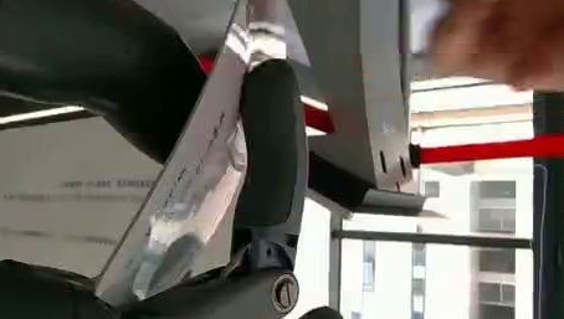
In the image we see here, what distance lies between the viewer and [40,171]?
3730mm

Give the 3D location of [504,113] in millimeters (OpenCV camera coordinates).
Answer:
(1308, -269, 3267)

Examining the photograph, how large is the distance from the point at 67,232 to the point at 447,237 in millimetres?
2410

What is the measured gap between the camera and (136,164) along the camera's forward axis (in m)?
3.280

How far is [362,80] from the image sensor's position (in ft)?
3.577

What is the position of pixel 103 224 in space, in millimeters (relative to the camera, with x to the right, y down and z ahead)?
(-1124, 407, 3302)

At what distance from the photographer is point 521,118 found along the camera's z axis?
323.0 centimetres

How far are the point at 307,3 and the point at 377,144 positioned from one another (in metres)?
0.361

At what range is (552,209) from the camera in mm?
2885

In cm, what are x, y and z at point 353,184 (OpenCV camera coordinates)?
(13.5, 4.8, 104.1)

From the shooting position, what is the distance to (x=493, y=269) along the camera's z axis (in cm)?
316.8

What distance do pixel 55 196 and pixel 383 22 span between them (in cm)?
302.0

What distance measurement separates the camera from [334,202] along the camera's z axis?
0.957 metres

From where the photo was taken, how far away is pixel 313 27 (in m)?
1.184

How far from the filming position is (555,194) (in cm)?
289.0

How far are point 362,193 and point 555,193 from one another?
7.438 feet
